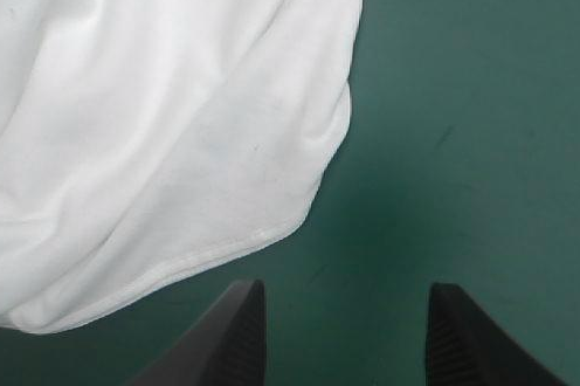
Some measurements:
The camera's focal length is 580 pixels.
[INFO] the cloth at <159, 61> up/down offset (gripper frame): Up by 0.030 m
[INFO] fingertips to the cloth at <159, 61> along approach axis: 0.144 m
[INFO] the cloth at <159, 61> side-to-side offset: Left by 0.078 m
